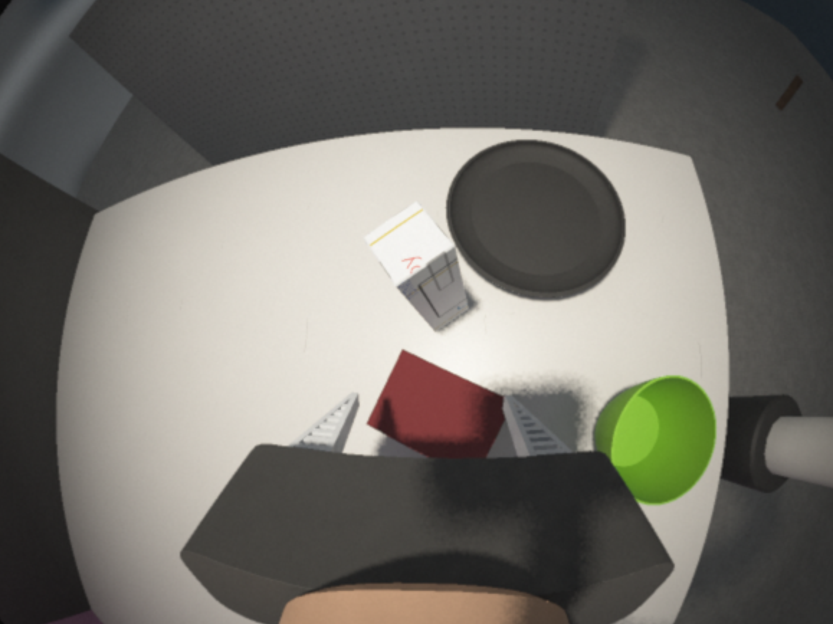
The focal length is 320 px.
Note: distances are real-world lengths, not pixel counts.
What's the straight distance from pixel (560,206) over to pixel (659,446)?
0.20 m
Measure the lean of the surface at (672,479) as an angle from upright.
8°
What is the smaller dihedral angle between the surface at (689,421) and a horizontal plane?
80°
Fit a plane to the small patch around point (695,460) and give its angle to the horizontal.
85°
